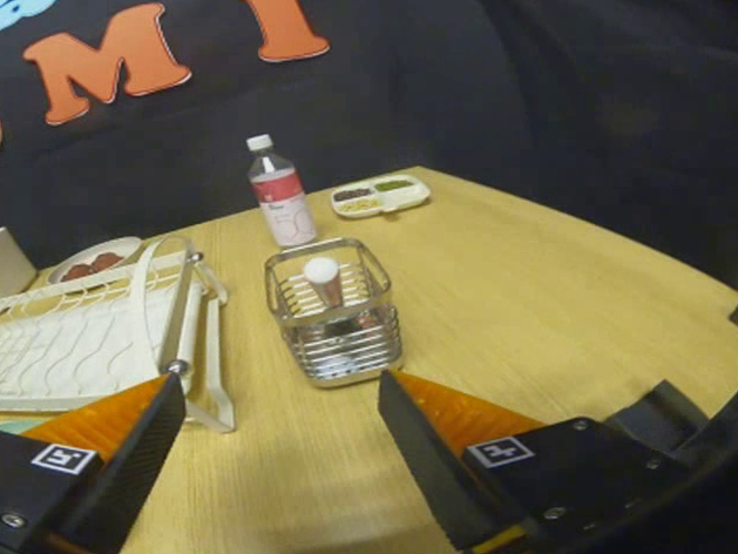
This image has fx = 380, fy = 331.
Operator: Give the depth of the white dish rack at 34,353 relative to the camera.
A. 0.751 m B. 0.318 m C. 1.153 m D. 0.489 m
Robot: B
Operator: Give the depth of the surface at 163,2 relative to the camera.
A. 0.104 m B. 0.295 m C. 0.175 m D. 0.498 m
Robot: D
Operator: Give the depth of the surface at 329,355 relative to the camera.
A. 0.252 m B. 0.133 m C. 0.070 m D. 0.478 m
Robot: A
